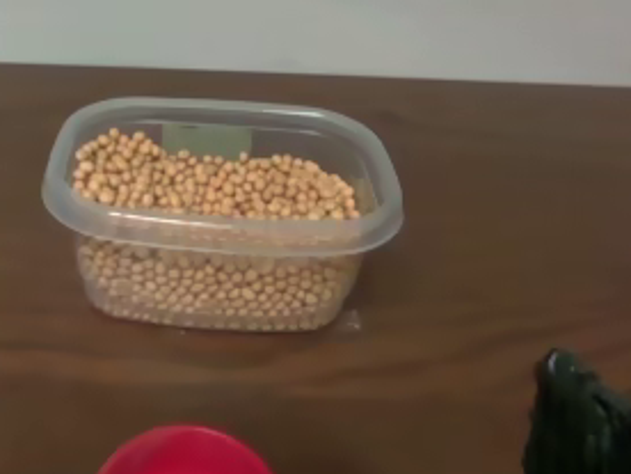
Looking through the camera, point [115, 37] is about 57.5 centimetres away.
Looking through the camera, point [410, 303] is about 39.8 centimetres away.
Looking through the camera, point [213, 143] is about 38.8 centimetres away.
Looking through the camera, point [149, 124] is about 37.9 centimetres away.
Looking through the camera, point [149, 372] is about 32.6 centimetres away.
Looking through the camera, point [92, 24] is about 56.6 centimetres away.
